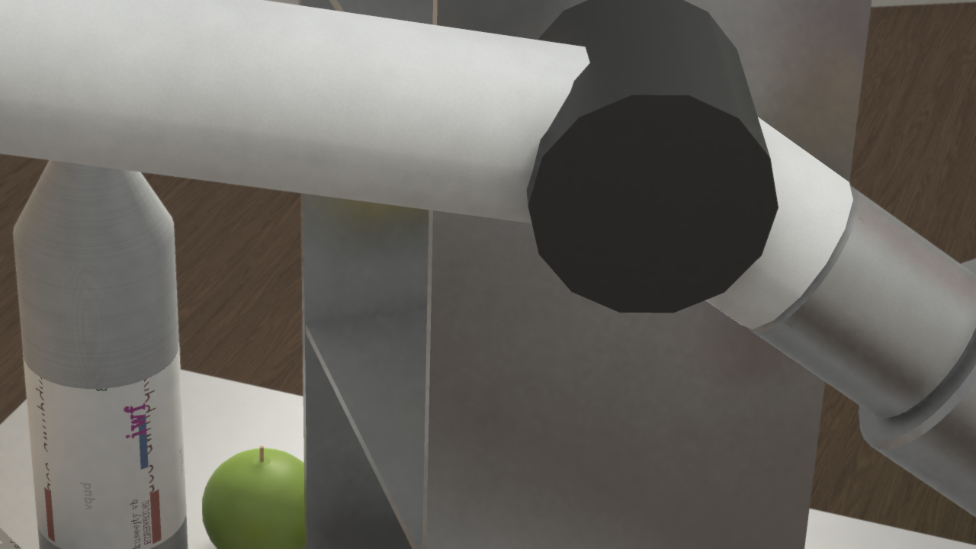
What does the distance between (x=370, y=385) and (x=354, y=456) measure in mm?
113

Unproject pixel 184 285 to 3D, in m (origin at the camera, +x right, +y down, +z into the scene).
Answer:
(-0.436, 0.016, 3.200)

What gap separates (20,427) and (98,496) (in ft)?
0.749

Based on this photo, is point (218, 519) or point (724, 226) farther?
point (218, 519)

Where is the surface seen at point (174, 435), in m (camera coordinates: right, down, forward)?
(-0.181, 0.093, 1.285)

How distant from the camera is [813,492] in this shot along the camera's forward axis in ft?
9.164

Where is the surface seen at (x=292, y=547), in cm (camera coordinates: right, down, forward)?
(-11.6, 16.3, 132.8)

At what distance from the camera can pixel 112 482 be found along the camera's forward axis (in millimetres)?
1267

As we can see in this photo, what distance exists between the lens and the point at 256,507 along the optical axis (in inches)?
51.69

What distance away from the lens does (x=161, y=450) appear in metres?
1.277

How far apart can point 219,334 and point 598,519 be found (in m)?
2.110

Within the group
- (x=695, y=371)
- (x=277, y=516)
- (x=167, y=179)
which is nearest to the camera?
(x=695, y=371)

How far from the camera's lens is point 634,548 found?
103.3 cm

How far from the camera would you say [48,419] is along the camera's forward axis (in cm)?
125.5

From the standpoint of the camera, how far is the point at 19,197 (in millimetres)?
3424

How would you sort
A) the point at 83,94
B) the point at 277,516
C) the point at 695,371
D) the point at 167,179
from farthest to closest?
the point at 167,179 > the point at 277,516 > the point at 695,371 > the point at 83,94

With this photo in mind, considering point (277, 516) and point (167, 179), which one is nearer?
point (277, 516)

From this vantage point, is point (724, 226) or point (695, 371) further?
point (695, 371)

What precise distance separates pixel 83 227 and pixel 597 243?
50.6cm

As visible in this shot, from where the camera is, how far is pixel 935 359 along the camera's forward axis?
794 millimetres

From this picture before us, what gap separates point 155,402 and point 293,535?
0.127 meters

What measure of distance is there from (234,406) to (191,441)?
5.0 cm

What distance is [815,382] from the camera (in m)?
1.019
